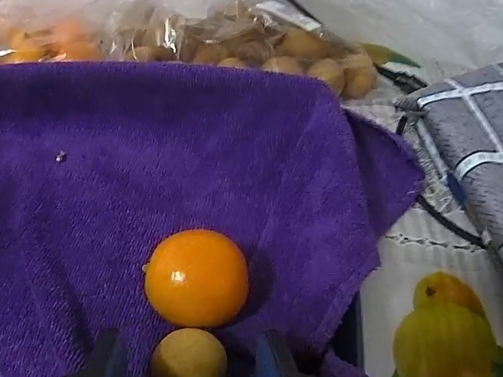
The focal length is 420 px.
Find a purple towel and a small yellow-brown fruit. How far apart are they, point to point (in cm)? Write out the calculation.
Purple towel: pixel (19, 207), depth: about 18.1 cm
Small yellow-brown fruit: pixel (188, 365), depth: about 11.7 cm
Gap in the image plane: about 9.3 cm
Depth gap = 18.1 - 11.7 = 6.4 cm
Total distance = sqrt(gap in the image plane^2 + depth gap^2) = sqrt(9.3^2 + 6.4^2) = 11.3 cm
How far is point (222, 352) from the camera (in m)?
0.12
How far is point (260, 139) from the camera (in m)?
0.19
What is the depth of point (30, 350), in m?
0.14
